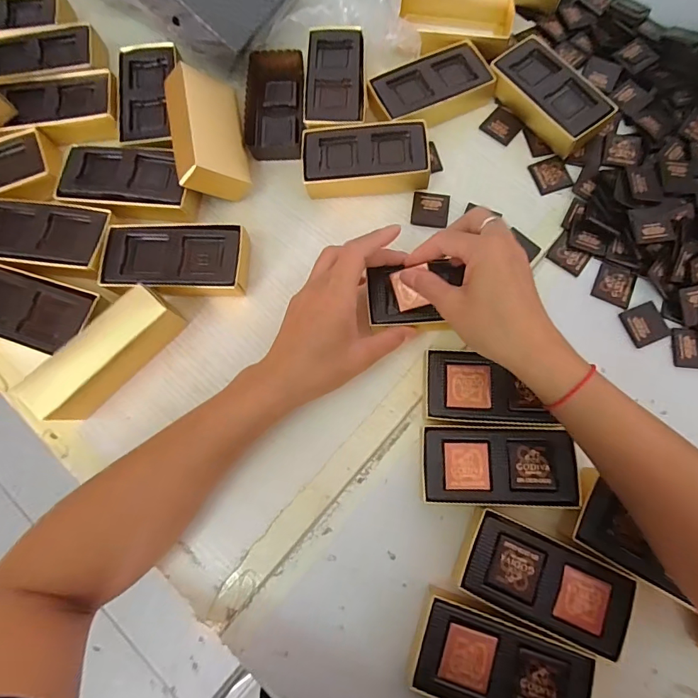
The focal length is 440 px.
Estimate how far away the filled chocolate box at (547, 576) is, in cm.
31.3
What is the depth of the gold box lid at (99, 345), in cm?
34.1
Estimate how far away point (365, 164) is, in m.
0.390
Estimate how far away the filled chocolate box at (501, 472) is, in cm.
33.5
